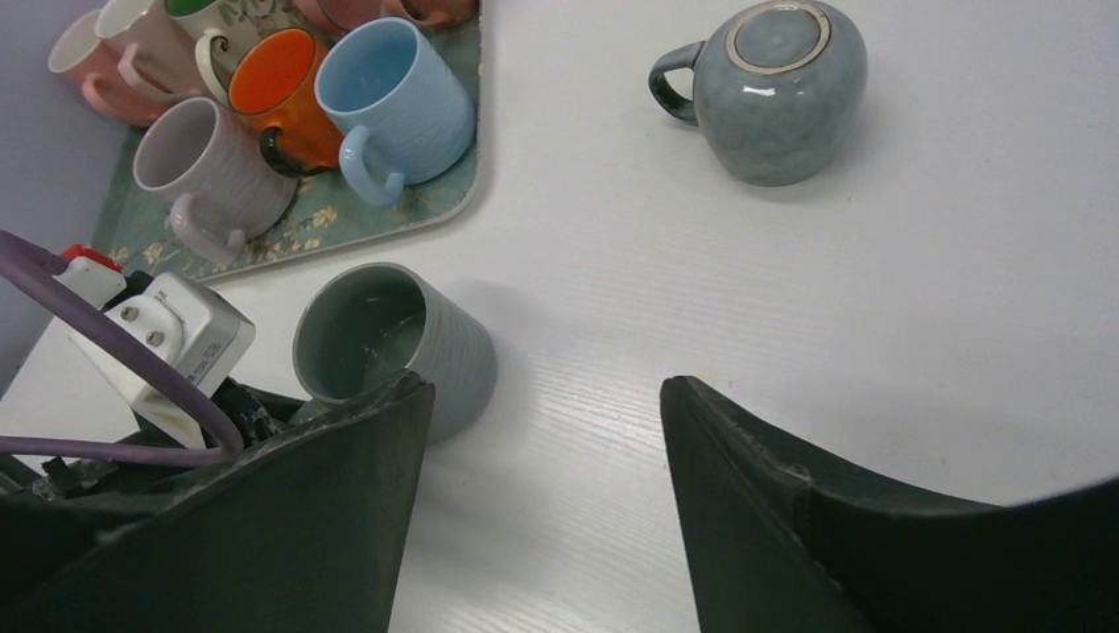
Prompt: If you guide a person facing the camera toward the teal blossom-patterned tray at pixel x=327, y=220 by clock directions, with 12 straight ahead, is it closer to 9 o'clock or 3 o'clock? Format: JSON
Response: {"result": "3 o'clock"}

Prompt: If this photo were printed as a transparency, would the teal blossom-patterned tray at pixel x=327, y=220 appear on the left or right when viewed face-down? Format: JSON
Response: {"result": "right"}

